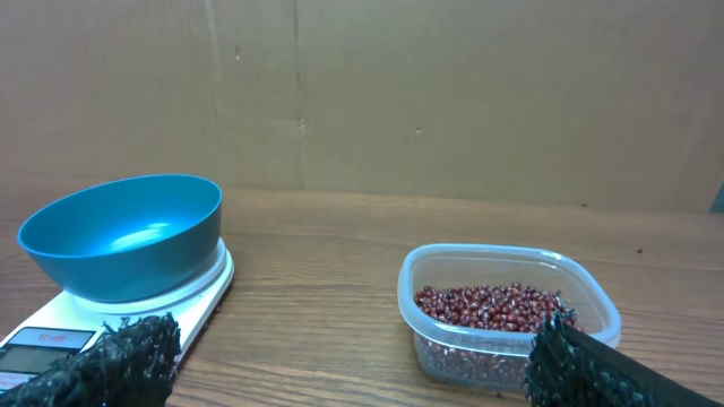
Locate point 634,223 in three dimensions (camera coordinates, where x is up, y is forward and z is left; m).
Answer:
(-0.032, 0.541, -0.409)

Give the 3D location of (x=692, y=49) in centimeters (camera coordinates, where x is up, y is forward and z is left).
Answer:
(20.6, 49.2, -45.0)

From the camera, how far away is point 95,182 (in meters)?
0.678

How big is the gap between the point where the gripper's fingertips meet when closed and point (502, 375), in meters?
0.218

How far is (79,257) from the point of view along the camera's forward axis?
273 millimetres

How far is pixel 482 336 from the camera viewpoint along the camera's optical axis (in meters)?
0.244

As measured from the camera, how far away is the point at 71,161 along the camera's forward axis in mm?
692

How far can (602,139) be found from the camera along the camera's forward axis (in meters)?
0.555

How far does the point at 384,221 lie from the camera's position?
546mm

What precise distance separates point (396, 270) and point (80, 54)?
62.7 centimetres

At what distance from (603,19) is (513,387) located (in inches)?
19.41

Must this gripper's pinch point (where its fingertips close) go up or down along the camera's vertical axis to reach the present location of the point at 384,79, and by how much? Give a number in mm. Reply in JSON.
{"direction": "up", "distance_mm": 222}

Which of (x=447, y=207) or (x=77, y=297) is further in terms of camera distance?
(x=447, y=207)

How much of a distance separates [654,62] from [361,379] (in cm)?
56.8

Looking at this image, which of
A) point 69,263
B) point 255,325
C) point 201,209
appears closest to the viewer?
point 69,263

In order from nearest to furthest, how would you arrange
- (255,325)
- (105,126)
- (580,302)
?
1. (580,302)
2. (255,325)
3. (105,126)

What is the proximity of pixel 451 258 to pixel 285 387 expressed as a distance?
18.0 cm

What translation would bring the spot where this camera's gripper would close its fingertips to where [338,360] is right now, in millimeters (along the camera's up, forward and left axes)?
(-102, 221, 17)

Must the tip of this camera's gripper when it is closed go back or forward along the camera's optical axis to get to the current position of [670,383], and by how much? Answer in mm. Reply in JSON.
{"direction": "back", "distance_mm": 33}

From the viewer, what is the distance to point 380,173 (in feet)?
2.045

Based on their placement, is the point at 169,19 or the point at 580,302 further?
the point at 169,19

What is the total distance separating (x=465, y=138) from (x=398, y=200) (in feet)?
0.475

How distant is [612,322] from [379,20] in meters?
0.466

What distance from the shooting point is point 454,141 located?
1.924 ft

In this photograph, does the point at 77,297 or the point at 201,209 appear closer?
the point at 77,297

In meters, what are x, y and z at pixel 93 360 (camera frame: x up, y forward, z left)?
(-0.029, 0.067, 0.049)

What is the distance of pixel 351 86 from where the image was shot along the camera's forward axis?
22.53 inches
